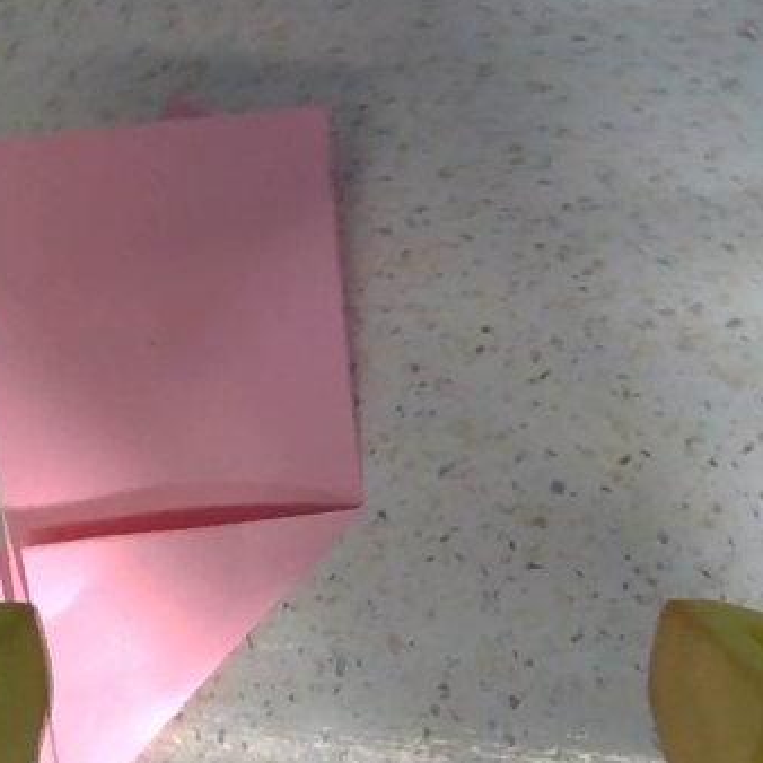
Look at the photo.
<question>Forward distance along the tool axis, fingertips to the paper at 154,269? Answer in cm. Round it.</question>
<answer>14 cm along the approach axis.</answer>
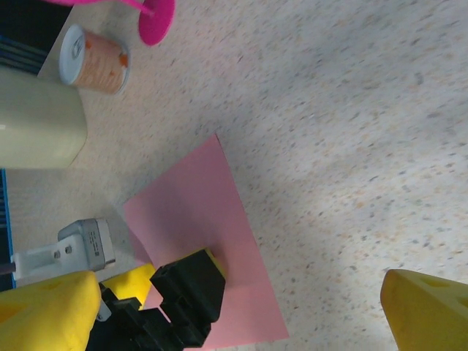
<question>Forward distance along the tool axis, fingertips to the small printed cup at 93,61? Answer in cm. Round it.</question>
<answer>32 cm along the approach axis.</answer>
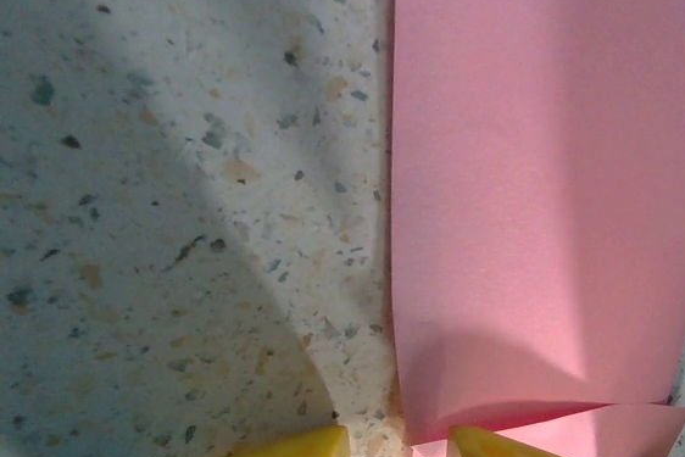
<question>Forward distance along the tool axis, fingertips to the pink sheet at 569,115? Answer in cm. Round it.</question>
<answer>4 cm along the approach axis.</answer>
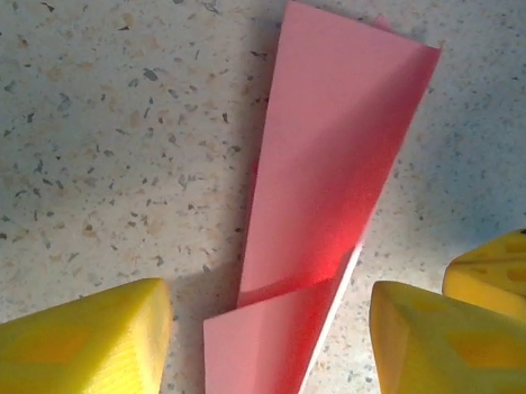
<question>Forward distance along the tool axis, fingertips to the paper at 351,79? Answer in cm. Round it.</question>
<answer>10 cm along the approach axis.</answer>
